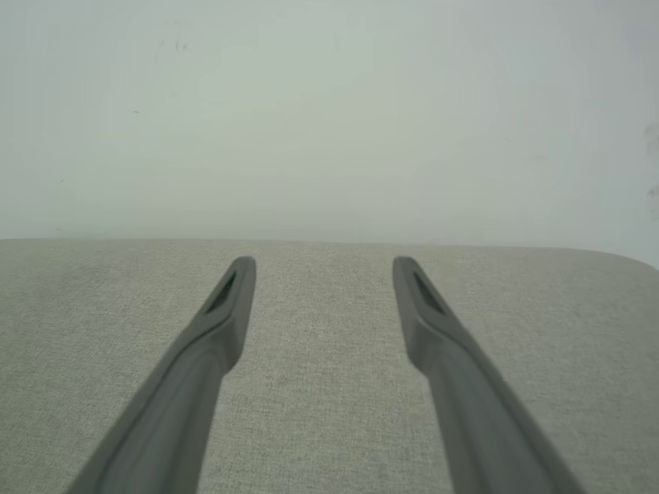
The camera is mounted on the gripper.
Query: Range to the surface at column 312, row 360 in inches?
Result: 11.3
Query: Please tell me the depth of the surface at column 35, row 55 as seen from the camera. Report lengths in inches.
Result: 21.1
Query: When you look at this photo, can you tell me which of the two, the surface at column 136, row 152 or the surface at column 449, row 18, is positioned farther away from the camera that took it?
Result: surface at column 136, row 152
